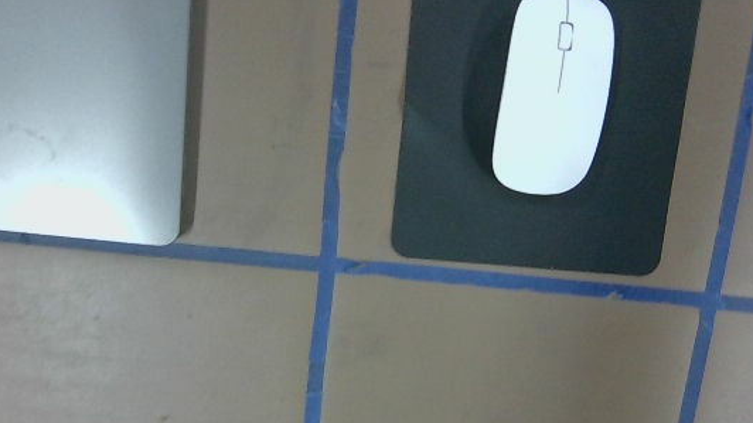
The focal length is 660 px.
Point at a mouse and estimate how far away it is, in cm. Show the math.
Pixel: (556, 87)
Opposite edges: (502, 83), (608, 102)
Size in pixels = √((608 - 502)² + (102 - 83)²) = 108 px
True size ≈ 6.0 cm
Distance = focal length × true size / size in pixels = 660 × 6.0 / 108 = 36.7 cm
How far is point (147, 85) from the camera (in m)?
0.374
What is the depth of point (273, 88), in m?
0.381
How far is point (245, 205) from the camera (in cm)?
39.3
